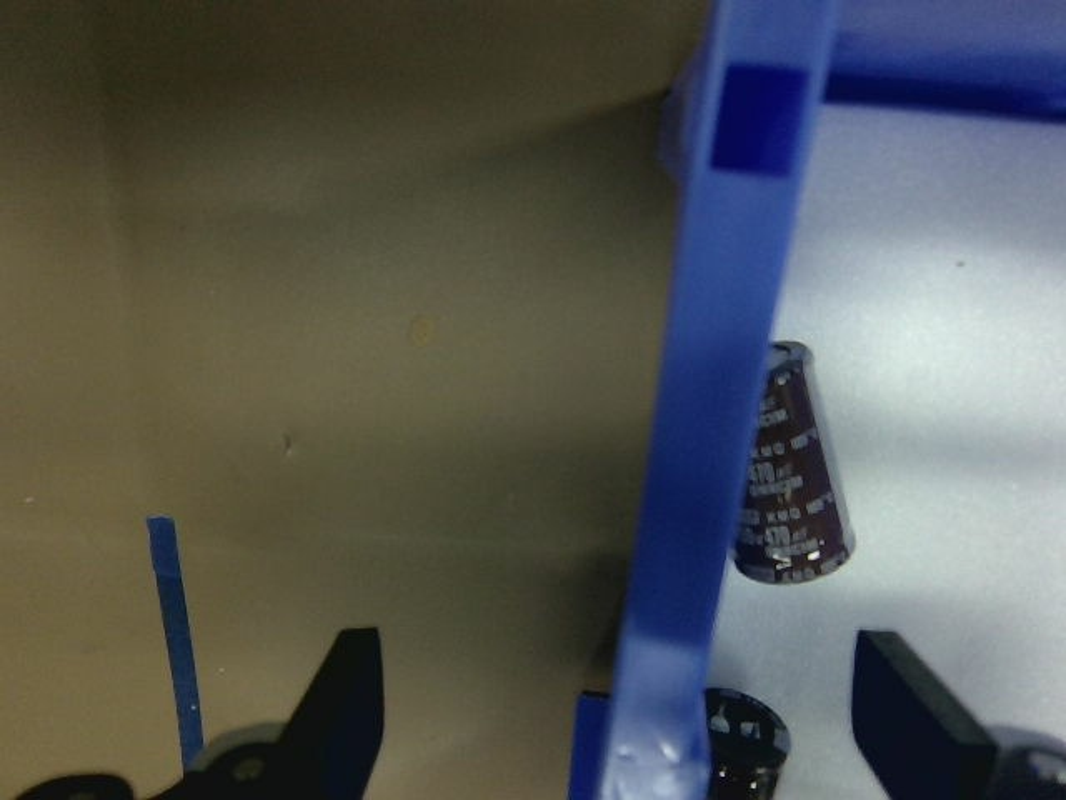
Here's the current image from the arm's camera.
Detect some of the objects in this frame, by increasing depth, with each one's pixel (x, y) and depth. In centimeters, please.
- brown cylindrical capacitor: [795, 529]; 17.7 cm
- brown cylindrical capacitor: [750, 744]; 20.9 cm
- blue tape strip: [162, 534]; 26.4 cm

